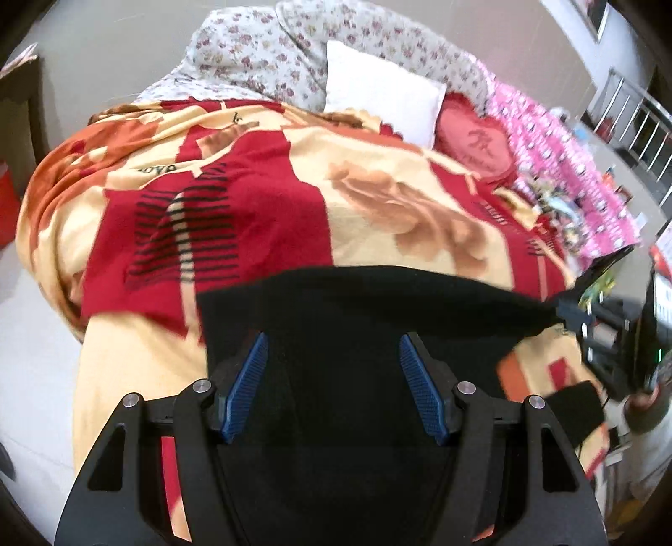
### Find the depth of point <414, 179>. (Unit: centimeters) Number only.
35.0

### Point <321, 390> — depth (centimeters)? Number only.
14.9

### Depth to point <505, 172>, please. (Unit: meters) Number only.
0.741

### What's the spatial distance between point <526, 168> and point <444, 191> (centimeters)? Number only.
91.4

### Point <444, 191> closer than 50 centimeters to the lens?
yes

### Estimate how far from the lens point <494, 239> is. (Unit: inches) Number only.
11.3

